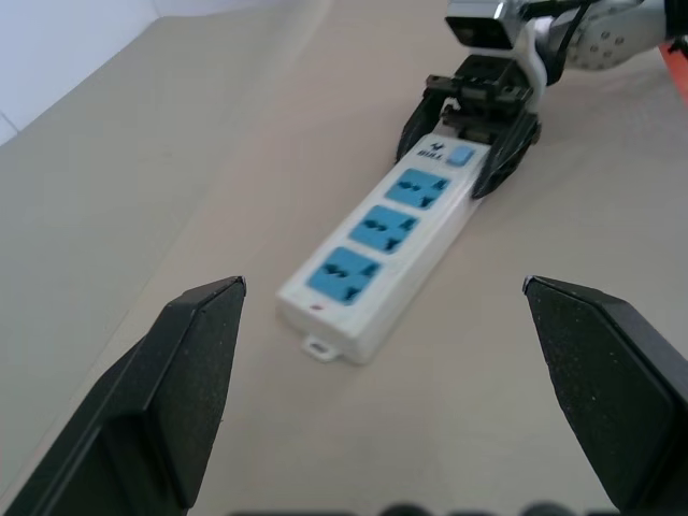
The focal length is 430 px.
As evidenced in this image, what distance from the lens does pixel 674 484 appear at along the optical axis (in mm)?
60

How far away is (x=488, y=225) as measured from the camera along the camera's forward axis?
0.300 m

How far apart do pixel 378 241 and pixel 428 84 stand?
0.487 ft

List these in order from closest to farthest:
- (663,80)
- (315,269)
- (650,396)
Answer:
(650,396), (315,269), (663,80)

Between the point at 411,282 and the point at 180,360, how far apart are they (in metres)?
0.202

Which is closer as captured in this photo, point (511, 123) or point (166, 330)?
point (166, 330)

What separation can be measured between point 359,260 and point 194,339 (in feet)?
0.625

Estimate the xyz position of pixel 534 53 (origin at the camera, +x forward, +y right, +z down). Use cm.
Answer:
(30.1, 13.7, -14.7)

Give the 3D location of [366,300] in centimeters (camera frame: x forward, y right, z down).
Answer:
(23.9, 1.3, 2.4)

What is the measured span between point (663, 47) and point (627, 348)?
1.483ft

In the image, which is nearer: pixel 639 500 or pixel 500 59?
pixel 639 500

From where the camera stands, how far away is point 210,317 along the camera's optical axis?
3.12 inches

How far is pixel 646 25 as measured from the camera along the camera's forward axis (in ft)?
1.031

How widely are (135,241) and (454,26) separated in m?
0.323

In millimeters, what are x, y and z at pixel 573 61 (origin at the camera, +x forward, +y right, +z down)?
(340, 187, -160)

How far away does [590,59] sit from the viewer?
336 mm

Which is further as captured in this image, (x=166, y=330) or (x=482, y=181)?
(x=482, y=181)

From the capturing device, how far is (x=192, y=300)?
3.10 inches

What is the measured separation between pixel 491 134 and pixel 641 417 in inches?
10.78

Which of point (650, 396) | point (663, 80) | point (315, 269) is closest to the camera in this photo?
point (650, 396)

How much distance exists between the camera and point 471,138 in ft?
1.049

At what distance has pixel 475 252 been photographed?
0.941 feet

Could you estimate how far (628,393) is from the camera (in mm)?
66
